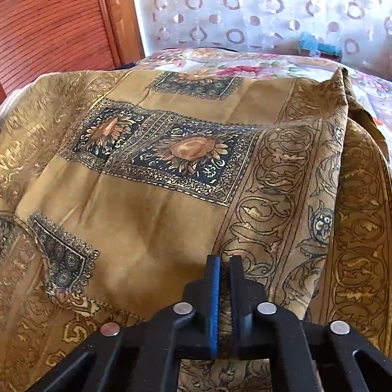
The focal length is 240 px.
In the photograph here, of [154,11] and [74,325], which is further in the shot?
[154,11]

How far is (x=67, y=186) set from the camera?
17.7 cm

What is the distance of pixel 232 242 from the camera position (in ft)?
0.39

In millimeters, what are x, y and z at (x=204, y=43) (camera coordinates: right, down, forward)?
(37, -1218, 1615)

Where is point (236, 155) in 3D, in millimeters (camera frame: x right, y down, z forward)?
(27, -27, 154)

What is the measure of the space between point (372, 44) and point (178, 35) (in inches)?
58.73

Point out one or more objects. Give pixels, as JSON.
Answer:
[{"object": "gold patterned cloth", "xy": [156, 187]}]

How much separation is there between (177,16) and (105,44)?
95.5 cm

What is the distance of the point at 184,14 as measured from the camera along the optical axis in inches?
58.01

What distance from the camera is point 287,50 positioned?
4.630 feet

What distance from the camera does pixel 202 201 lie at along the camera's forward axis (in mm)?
138

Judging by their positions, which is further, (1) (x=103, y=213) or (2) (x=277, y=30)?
(2) (x=277, y=30)

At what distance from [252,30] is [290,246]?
182.9 centimetres

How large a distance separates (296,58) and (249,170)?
3.623 ft

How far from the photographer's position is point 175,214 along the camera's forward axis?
0.14m

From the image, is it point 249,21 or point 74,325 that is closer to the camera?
point 74,325

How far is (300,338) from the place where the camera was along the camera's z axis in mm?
56

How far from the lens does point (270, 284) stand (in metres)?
0.10
